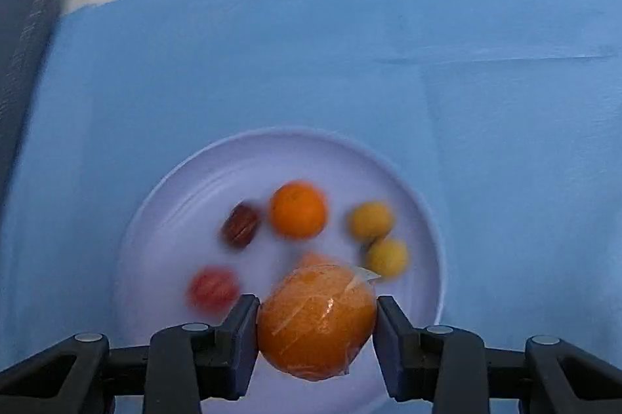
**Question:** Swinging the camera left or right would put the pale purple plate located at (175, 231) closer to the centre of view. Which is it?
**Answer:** Left.

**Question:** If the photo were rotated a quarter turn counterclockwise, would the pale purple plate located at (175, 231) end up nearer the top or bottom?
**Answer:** Bottom.

